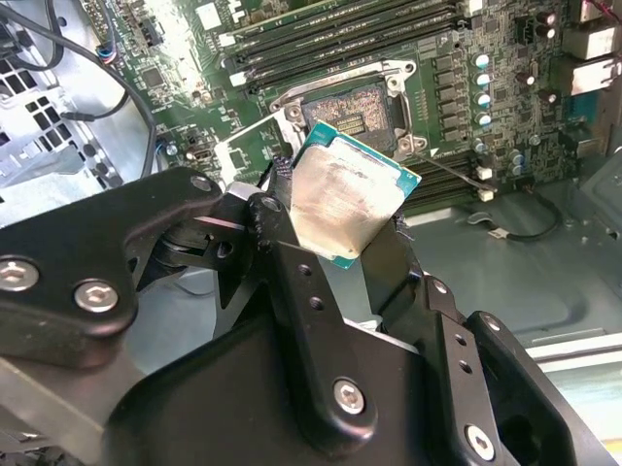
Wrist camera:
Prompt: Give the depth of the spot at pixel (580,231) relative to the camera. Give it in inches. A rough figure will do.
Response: Maybe 10 inches.

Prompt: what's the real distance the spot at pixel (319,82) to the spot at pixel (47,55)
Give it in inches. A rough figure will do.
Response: Just about 8 inches.

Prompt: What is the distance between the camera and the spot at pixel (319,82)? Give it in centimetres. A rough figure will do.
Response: The depth is 26 centimetres.

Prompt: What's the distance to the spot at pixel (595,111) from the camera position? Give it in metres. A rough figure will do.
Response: Its depth is about 0.26 metres.

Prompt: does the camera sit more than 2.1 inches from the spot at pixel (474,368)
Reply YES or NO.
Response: YES

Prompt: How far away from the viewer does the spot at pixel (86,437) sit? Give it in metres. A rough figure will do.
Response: The camera is 0.05 metres from the spot at pixel (86,437).

